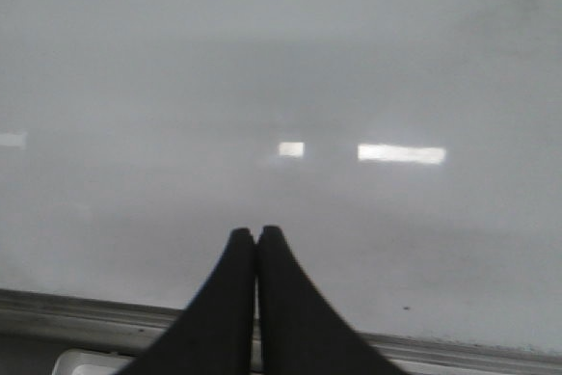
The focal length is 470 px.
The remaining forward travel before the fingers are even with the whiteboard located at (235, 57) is 116 millimeters.
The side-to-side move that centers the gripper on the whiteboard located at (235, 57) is 9 millimeters left.
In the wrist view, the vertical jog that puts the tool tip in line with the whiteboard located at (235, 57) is 28 millimeters up.
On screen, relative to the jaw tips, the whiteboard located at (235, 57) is higher.
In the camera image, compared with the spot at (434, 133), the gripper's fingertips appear lower.
